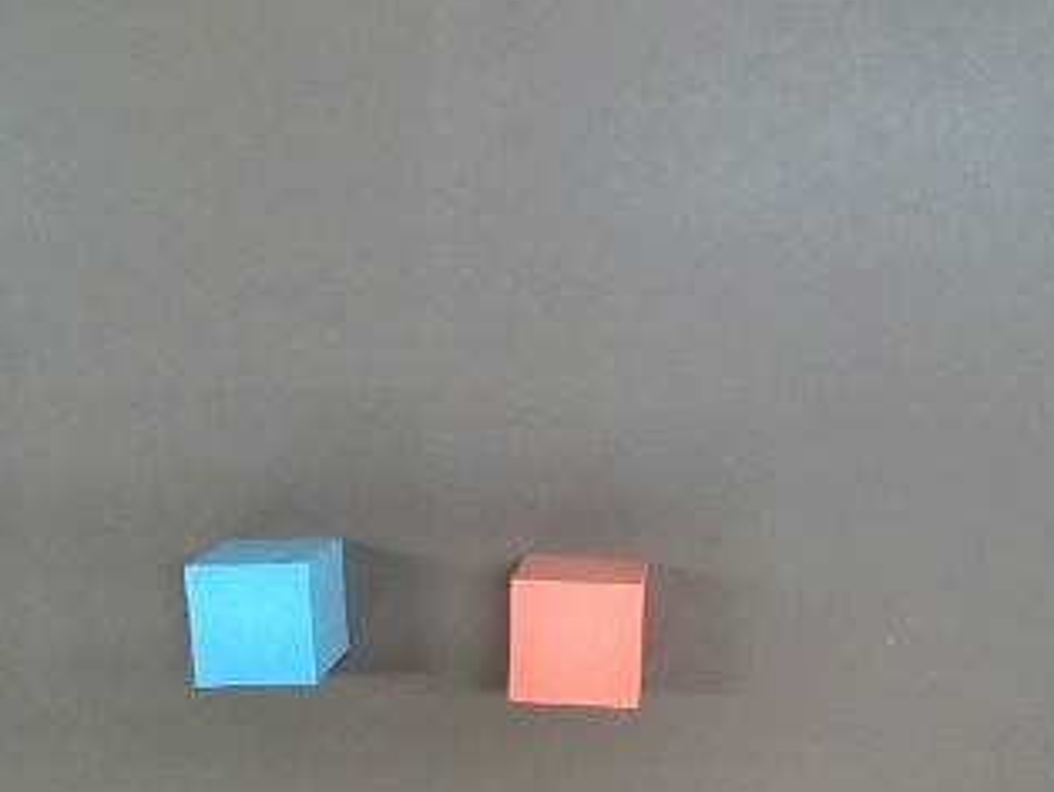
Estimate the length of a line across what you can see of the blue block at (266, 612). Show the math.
Real size: about 7.1 cm
Opposite edges: (190, 616), (344, 609)
Apparent size = sqrt((344 - 190)^2 + (616 - 609)^2) = 154 px
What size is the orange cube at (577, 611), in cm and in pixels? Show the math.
Real size: about 6.9 cm
Opposite edges: (574, 702), (579, 558)
Apparent size = sqrt((579 - 574)^2 + (702 - 558)^2) = 144 px
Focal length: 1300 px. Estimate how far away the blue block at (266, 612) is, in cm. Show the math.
Distance = focal length * real size / apparent size = 1300 * 7.1 / 154 = 59.9 cm
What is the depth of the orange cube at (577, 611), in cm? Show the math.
Distance = focal length * real size / apparent size = 1300 * 6.9 / 144 = 62.3 cm
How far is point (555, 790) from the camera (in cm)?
68.2
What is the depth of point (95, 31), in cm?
62.2
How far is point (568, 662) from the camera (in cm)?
60.9
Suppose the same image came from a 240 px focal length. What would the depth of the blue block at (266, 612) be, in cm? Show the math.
Distance = focal length * real size / apparent size = 240 * 7.1 / 154 = 11.1 cm
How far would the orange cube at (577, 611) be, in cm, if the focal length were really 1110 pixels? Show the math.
Distance = focal length * real size / apparent size = 1110 * 6.9 / 144 = 53.2 cm
